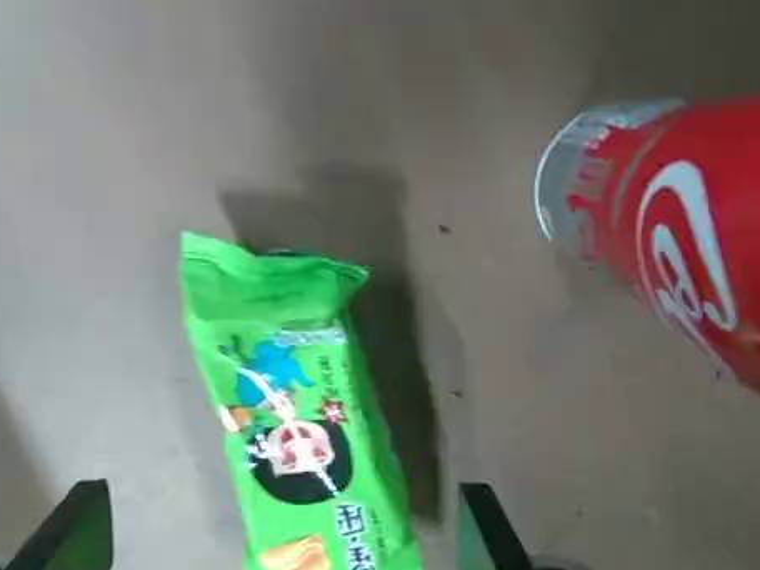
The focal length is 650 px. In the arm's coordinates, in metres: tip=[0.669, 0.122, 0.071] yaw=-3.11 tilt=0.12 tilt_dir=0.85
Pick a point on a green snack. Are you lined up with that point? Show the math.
Green snack: pixel (319, 482)
Spot straight below the gripper: (304, 432)
Offset right in the picture ≈ 0.003 m
Offset up in the picture ≈ -0.017 m
Picture right, in the arm's axes = (cos(yaw), sin(yaw)) = (cos(-3.11), sin(-3.11)) = (-1.000, -0.032)
Picture up, in the arm's axes = (-sin(yaw), cos(yaw)) = (0.032, -1.000)
Move = offset right × picture right + offset up × picture up = 0.003 × (-1.000, -0.032) + (-0.017) × (0.032, -1.000) = (-0.004, 0.017) m
Goal = tip + move = (0.669, 0.122) + (-0.004, 0.017) = (0.665, 0.139) m
Distance to move = √((-0.004)² + 0.017²) = 0.017 m
Lined up (within 0.02 m)? 0.017 < 0.02, so yes
